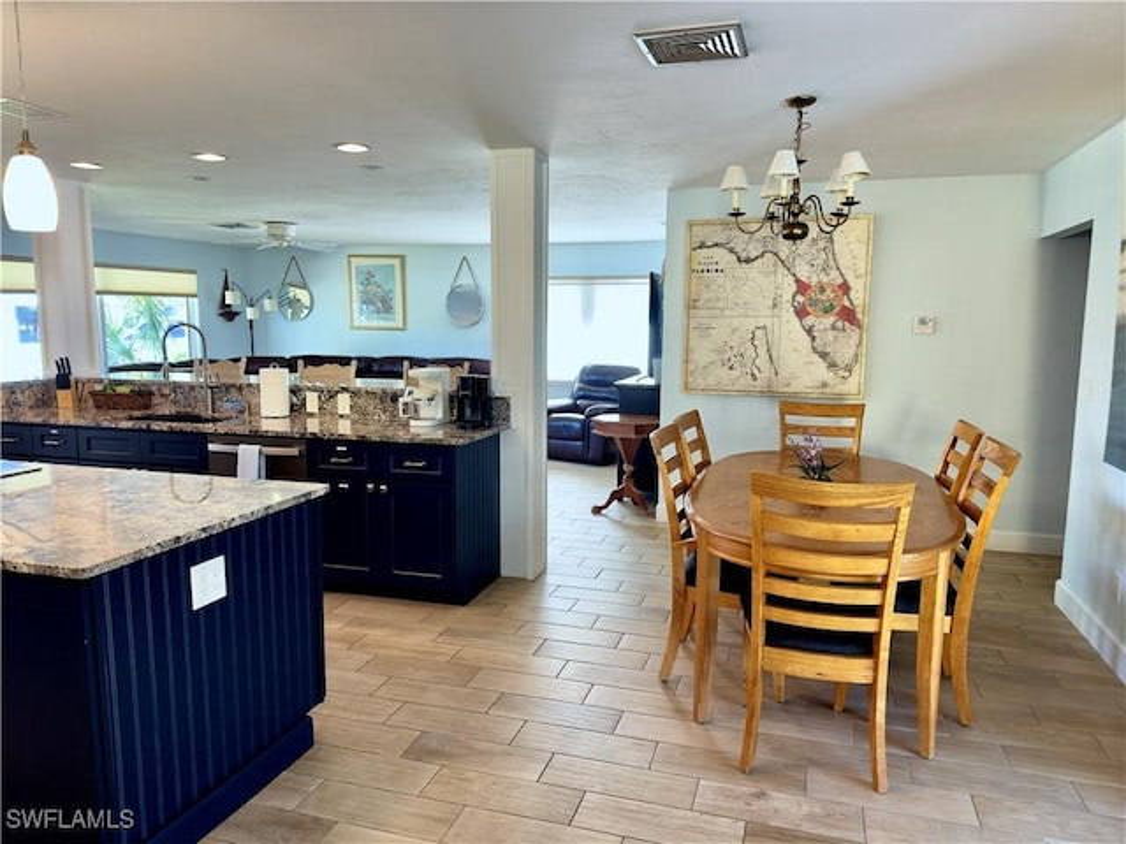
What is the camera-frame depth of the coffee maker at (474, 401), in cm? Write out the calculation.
Opposite edges: (473, 374), (473, 429)
Physical size parallel to the image plane ≈ 28.9 cm
Apparent size = 429 − 374 = 55 px
Focal length ≈ 760 px
Distance = focal length × physical size / apparent size = 760 × 28.9 / 55 = 399.3 cm
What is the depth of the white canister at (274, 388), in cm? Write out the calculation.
Opposite edges: (273, 365), (275, 418)
Physical size parallel to the image plane ≈ 31.0 cm
Apparent size = √((275 − 273)² + (418 − 365)²) = 53 px
Distance = focal length × physical size / apparent size = 760 × 31.0 / 53 = 444.5 cm
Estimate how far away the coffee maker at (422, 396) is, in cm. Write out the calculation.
Opposite edges: (426, 366), (426, 426)
Physical size parallel to the image plane ≈ 31.9 cm
Apparent size = 426 − 366 = 60 px
Distance = focal length × physical size / apparent size = 760 × 31.9 / 60 = 404.1 cm
